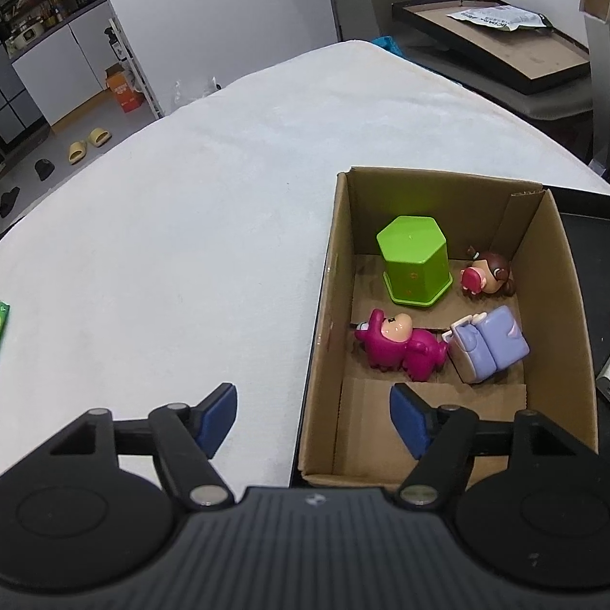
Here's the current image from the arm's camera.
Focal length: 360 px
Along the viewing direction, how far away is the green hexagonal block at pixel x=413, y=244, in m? ~0.248 metres
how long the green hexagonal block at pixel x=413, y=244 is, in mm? ~71 millimetres
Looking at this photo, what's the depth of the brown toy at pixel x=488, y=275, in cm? ~26.2 centimetres
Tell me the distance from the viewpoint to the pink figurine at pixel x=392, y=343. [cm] ~24.5 centimetres
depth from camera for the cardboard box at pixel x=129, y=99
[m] ~1.653 metres
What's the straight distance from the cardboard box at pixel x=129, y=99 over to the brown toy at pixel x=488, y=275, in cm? ~219.7 centimetres
